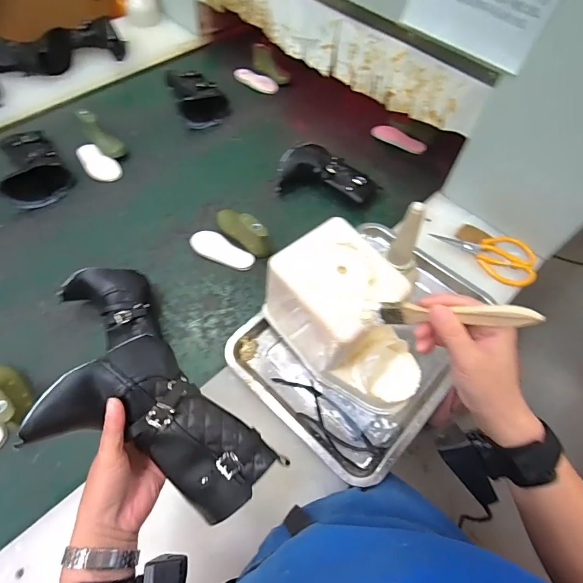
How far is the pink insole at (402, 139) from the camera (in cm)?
91.9
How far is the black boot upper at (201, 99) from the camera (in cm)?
95.0
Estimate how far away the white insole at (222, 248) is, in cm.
73.4
